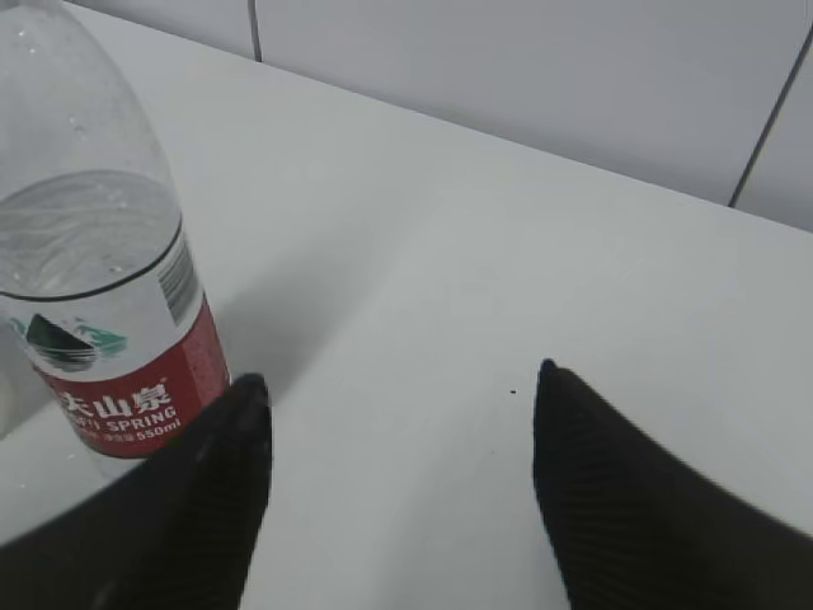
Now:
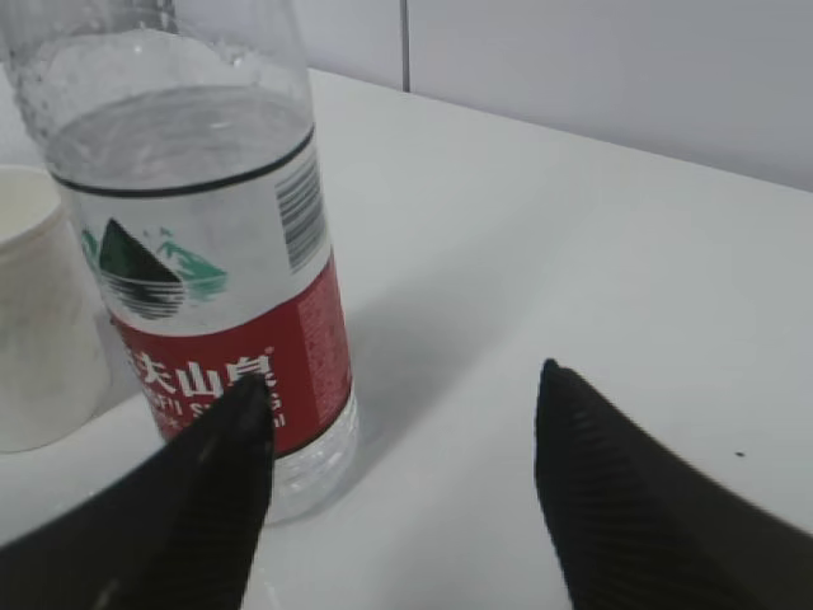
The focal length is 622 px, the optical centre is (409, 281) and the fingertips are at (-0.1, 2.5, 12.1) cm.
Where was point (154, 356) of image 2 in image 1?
[75, 394]
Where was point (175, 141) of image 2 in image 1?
[72, 251]
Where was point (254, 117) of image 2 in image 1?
[132, 223]
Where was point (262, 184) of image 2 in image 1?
[148, 277]
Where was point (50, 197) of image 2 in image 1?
out of view
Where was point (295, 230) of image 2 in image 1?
[175, 297]
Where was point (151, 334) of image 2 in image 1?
[72, 381]
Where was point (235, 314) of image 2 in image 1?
[136, 362]
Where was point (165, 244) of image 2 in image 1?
[80, 327]
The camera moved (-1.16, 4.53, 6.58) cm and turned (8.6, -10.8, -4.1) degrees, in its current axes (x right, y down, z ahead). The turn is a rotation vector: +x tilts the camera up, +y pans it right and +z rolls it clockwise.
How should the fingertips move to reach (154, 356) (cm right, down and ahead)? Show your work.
Same point in image 1: (75, 394)
Lens distortion: small
With the camera's turn undone = (75, 394) rotated by (-8.6, 10.8, 4.1) degrees = (195, 461)
Shift in y = 461 - 356 = 105 px
Pixels from centre = 461 - 281 = 180 px
Depth = (focal length * move down - pixels from centre * move ahead) / shift = (622 * 4.53 - 180 * 6.58) / 105 = (2817.66 - 1184.4) / 105 = 1633.26 / 105 = 15.6 cm
Right of the camera = (x - centre x) * depth / focal length = (154 - 409) * 15.6 / 622 = -6.4 cm
Down from the camera = (y - centre y) * depth / focal length = (356 - 281) * 15.6 / 622 = 1.9 cm
Offset = (right, down, depth) - fingertips = (-6.4, 1.9, 15.6) - (-0.1, 2.5, 12.1) = (-6.3, -0.6, 3.5) cm
If I closed now, would that point be between the fingertips? no
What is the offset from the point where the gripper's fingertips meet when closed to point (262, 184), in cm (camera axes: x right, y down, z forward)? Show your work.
Same point in image 1: (148, 277)
Lens distortion: small
With the camera's turn undone = (148, 277) rotated by (-8.6, 10.8, 4.1) degrees = (273, 355)
Shift in y = 355 - 184 = 171 px
Pixels from centre = 355 - 281 = 74 px
Depth = (focal length * move down - pixels from centre * move ahead) / shift = (622 * 4.53 - 74 * 6.58) / 171 = (2817.66 - 486.92) / 171 = 2330.74 / 171 = 13.6 cm
Right of the camera = (x - centre x) * depth / focal length = (262 - 409) * 13.6 / 622 = -3.2 cm
Down from the camera = (y - centre y) * depth / focal length = (184 - 281) * 13.6 / 622 = -2.1 cm
Offset = (right, down, depth) - fingertips = (-3.2, -2.1, 13.6) - (-0.1, 2.5, 12.1) = (-3.1, -4.6, 1.5) cm
If I closed now, would that point be between the fingertips? no
